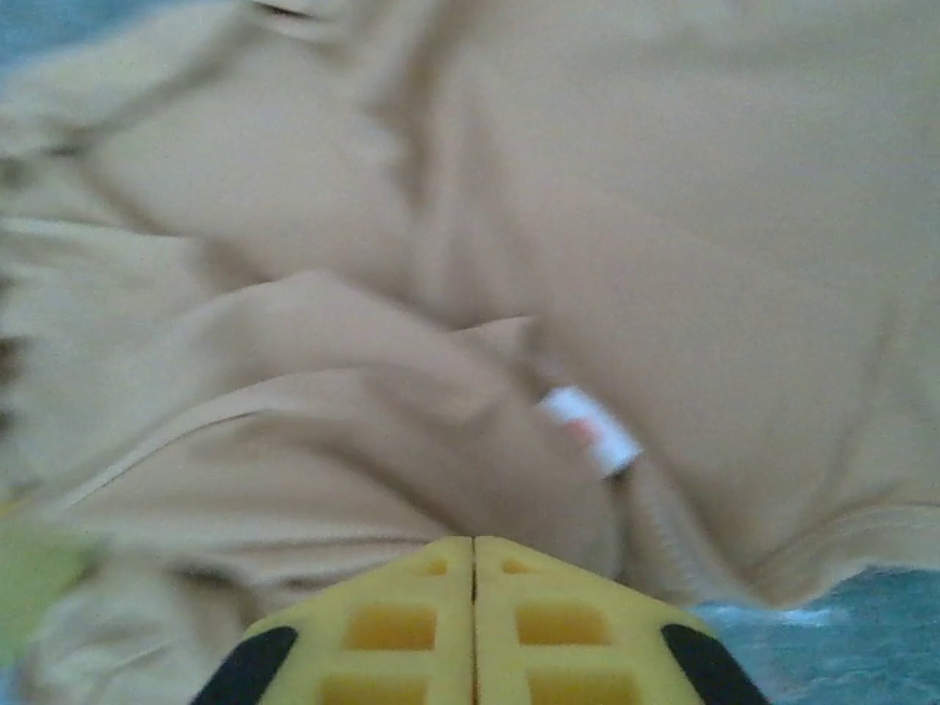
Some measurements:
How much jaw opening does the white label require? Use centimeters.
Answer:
Around 1.2 centimeters across.
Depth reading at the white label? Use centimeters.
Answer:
The white label sits about 16.3 centimeters away.
